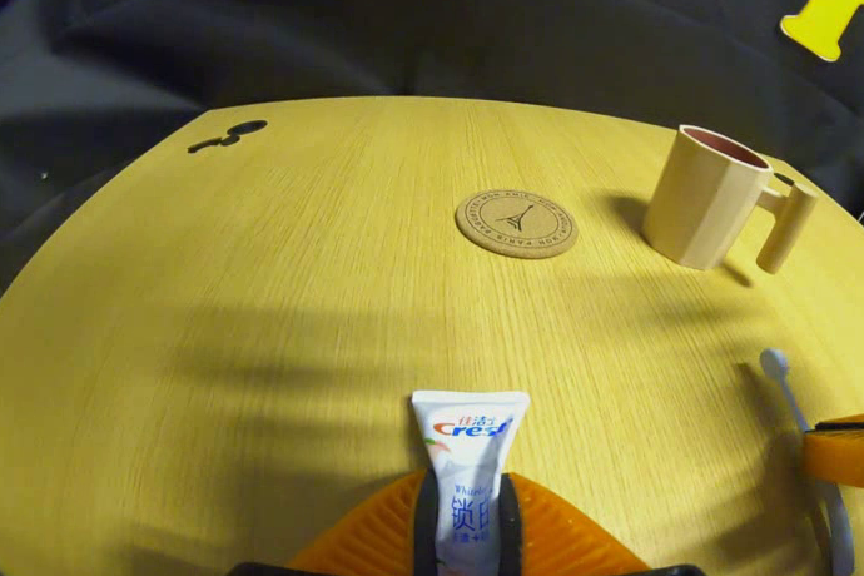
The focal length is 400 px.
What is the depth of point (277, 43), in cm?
38.1
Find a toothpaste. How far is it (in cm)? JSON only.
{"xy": [466, 420], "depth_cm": 14.9}
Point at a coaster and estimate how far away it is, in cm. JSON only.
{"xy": [516, 223], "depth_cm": 28.4}
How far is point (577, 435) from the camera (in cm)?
17.2
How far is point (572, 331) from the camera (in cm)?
21.8
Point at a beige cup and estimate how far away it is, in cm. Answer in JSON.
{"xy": [716, 175], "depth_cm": 22.2}
